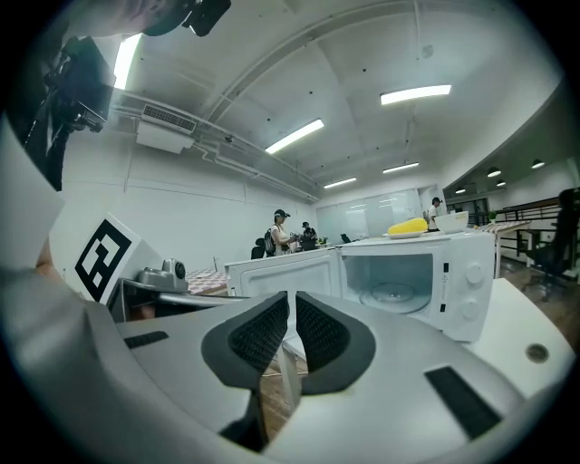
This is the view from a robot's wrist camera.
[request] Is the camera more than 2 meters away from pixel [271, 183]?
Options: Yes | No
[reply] Yes
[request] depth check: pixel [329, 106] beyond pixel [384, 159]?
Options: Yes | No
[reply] No
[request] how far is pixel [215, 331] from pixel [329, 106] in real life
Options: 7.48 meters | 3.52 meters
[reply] 3.52 meters
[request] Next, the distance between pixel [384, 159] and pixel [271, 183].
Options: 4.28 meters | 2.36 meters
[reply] 4.28 meters
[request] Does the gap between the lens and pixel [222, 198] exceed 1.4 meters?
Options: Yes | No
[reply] Yes
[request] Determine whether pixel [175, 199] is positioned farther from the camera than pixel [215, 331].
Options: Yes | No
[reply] Yes
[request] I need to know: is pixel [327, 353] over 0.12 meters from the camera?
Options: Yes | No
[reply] No
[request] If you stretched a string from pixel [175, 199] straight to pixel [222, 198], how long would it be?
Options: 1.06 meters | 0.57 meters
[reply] 1.06 meters
